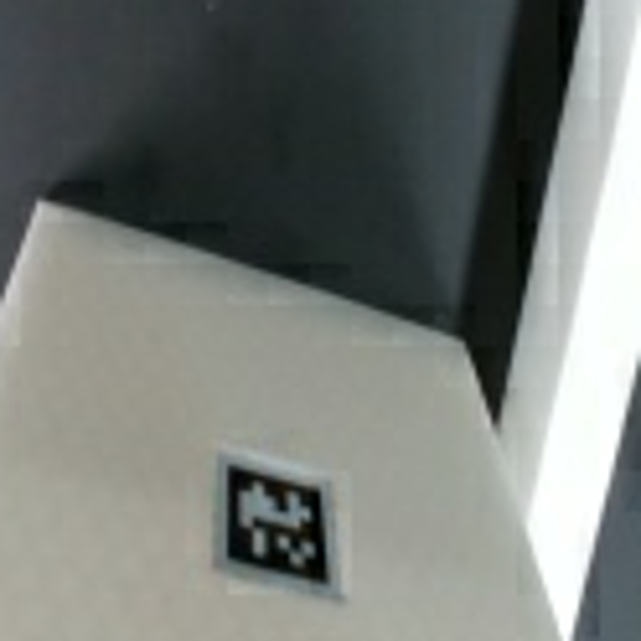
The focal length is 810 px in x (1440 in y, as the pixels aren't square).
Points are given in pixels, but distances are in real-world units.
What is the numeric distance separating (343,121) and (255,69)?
25 mm

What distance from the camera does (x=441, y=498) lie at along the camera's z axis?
175mm

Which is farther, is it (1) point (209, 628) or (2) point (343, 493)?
(2) point (343, 493)

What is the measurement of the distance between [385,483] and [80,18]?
10.4 centimetres

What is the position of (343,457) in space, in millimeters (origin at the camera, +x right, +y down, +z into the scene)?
(5, 17, 176)

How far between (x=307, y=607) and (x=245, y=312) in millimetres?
77

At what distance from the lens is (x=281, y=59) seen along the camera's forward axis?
0.217 meters

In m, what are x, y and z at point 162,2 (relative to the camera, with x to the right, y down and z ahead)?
(-0.040, -0.046, 0.211)

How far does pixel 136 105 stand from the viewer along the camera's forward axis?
0.216 metres

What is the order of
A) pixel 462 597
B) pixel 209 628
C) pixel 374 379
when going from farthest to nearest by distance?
pixel 374 379 → pixel 462 597 → pixel 209 628

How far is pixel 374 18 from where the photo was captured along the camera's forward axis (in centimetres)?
21.6

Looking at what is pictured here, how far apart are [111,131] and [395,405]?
0.280 ft

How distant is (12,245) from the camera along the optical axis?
22.2 cm

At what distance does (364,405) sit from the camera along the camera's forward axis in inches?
7.63

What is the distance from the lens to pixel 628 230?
20.4 centimetres

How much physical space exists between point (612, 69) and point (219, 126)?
0.335 feet

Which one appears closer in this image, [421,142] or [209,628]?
[209,628]

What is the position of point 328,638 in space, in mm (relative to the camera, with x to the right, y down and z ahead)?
(1, 30, 136)

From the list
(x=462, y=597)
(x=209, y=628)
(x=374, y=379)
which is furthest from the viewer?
(x=374, y=379)

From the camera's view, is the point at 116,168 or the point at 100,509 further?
the point at 116,168

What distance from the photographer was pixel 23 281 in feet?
0.619

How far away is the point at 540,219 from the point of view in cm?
23.4

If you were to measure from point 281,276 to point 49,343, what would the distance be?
0.073 m
